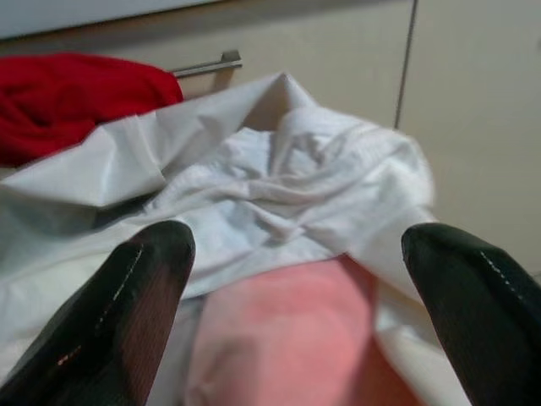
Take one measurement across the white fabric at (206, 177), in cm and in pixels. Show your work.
Physical span ≈ 13.3 cm
Endpoints: (199, 99), (218, 287)
Span in pixels = √((218 − 199)² + (287 − 99)²) = 189 px
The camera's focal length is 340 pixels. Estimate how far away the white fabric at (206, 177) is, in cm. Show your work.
Distance = focal length × physical span ÷ span in pixels = 340 × 13.3 ÷ 189 = 23.9 cm
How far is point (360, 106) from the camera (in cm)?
41.7
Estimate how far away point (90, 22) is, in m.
0.29
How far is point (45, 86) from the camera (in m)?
0.24
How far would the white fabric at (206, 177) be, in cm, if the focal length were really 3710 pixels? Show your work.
Distance = focal length × physical span ÷ span in pixels = 3710 × 13.3 ÷ 189 = 261.1 cm
